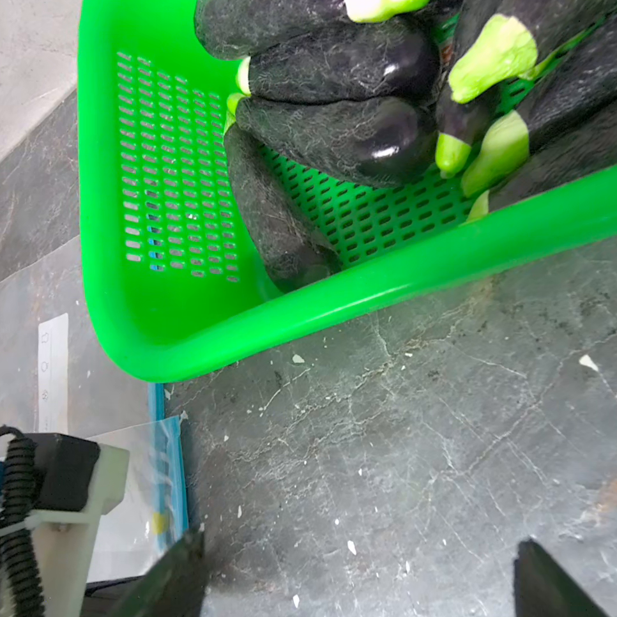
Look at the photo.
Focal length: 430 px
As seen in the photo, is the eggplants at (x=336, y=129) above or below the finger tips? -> In the photo, the eggplants at (x=336, y=129) is above the finger tips.
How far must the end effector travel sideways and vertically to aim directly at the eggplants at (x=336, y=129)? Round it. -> 0.02 m to the left and 0.07 m up, roughly.
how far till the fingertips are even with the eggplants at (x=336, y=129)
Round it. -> It's 0.17 m.
